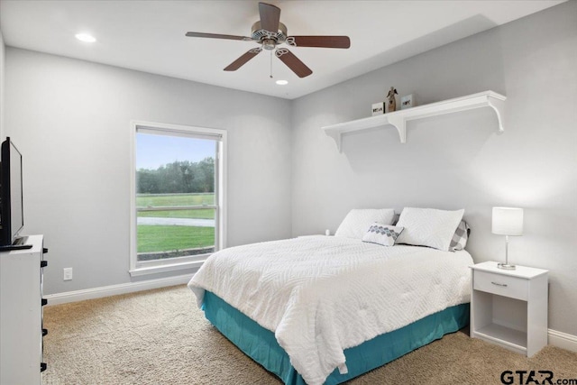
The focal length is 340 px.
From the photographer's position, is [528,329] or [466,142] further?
[466,142]

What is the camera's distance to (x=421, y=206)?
3.59m

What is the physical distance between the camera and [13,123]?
133 inches

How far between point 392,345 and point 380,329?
0.92ft

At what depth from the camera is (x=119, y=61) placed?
379cm

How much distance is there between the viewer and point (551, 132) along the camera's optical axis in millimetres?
2697

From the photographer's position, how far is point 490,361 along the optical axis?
2416 mm

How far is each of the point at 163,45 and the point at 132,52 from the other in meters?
0.43

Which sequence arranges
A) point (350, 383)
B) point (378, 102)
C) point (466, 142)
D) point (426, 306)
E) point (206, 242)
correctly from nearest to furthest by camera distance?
1. point (350, 383)
2. point (426, 306)
3. point (466, 142)
4. point (378, 102)
5. point (206, 242)

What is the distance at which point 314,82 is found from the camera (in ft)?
15.0

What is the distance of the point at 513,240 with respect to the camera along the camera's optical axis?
2.91m

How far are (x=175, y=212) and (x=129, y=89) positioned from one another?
62.4 inches

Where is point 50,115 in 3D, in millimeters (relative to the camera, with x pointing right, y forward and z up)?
(-2480, 3561, 800)

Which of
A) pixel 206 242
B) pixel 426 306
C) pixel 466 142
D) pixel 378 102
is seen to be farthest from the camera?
pixel 206 242

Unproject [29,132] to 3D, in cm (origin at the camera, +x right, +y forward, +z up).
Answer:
(-262, 345, 61)

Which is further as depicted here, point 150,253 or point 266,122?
point 266,122

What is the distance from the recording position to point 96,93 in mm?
3811

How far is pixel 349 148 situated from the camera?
4469 mm

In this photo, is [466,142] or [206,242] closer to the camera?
[466,142]

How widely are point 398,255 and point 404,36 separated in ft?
6.65

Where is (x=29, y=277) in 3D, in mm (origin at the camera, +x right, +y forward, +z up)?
(-1283, 1688, -419)

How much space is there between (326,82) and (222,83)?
140 centimetres

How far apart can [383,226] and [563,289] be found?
4.79 feet
